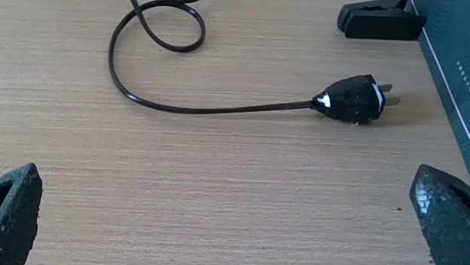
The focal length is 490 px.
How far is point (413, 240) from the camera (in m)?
0.292
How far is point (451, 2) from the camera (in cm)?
34.8
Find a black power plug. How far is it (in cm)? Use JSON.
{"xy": [352, 101], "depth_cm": 32.5}
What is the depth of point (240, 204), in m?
0.300
